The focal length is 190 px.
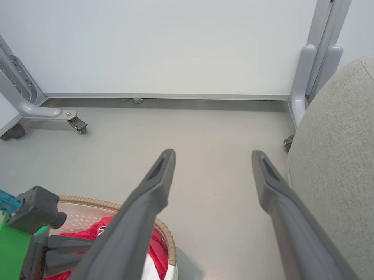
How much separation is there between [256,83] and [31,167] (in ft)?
2.507

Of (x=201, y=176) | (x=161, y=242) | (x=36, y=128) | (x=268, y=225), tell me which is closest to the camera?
(x=161, y=242)

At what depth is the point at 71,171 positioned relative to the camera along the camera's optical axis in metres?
0.605

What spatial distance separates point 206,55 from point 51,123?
2.163ft

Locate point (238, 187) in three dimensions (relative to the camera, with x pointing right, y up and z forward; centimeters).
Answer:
(13.0, -12.2, 47.4)

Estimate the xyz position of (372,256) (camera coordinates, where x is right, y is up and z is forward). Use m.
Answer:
(0.138, -0.087, 0.124)

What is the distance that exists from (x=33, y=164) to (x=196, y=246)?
59.2cm

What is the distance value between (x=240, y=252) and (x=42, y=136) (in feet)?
2.549

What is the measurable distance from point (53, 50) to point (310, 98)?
0.846m

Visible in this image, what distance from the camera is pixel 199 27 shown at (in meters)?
0.511

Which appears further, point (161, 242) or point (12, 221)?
point (161, 242)

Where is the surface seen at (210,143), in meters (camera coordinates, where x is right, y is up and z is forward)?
(0.076, -0.010, 0.594)

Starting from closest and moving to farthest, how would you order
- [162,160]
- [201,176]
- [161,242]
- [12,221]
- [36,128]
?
[162,160], [12,221], [161,242], [201,176], [36,128]

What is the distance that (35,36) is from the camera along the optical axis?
63.5 centimetres

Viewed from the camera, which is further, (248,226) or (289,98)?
(289,98)

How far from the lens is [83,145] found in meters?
0.678

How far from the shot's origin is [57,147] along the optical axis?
2.265 feet

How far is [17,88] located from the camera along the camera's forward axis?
2.401 feet

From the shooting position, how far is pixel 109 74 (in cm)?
67.8

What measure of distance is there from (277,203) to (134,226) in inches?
2.15

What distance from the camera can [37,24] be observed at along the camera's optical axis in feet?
1.975

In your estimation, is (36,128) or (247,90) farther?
(36,128)

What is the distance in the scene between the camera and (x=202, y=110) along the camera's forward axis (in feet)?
2.346
